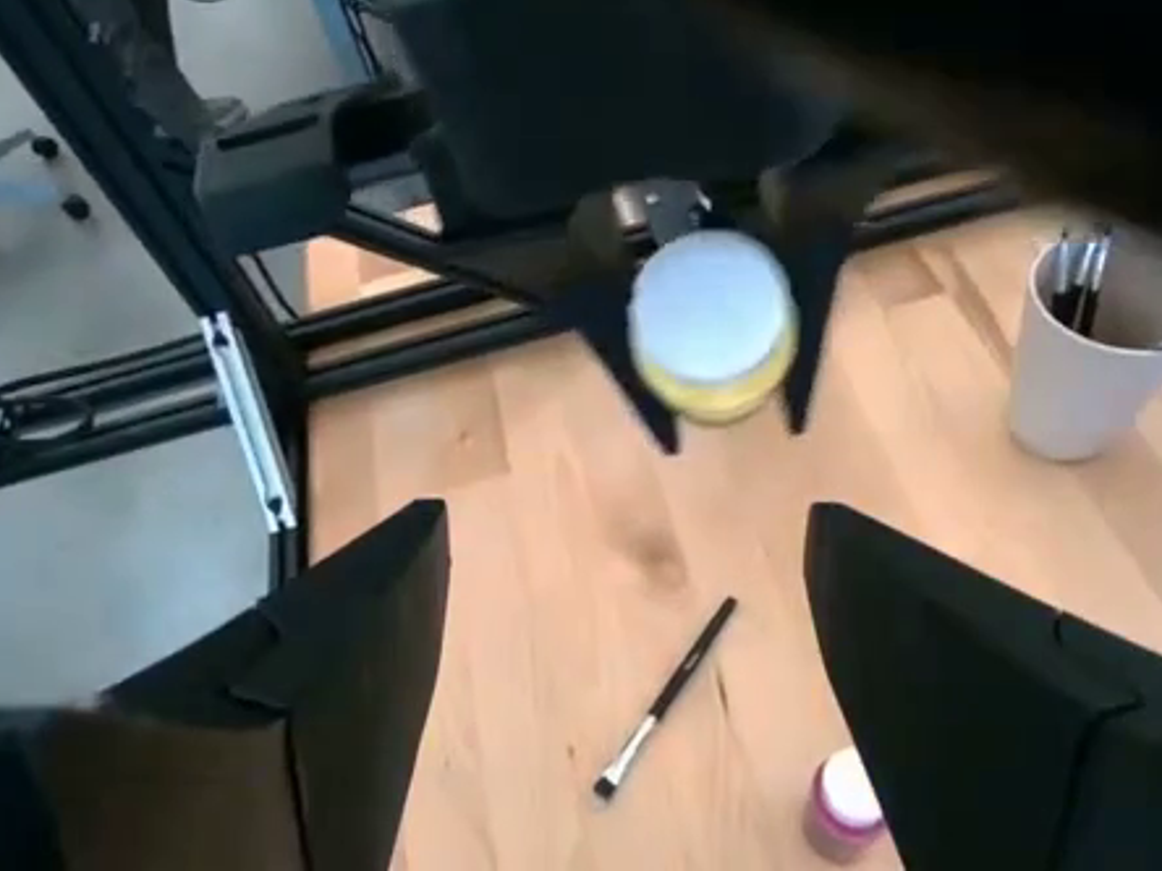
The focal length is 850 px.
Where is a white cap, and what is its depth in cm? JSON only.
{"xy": [707, 299], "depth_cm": 15.1}
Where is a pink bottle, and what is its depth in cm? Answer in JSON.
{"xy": [841, 817], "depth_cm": 34.0}
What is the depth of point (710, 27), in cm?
9.1
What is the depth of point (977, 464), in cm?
51.9
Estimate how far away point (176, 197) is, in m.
0.497
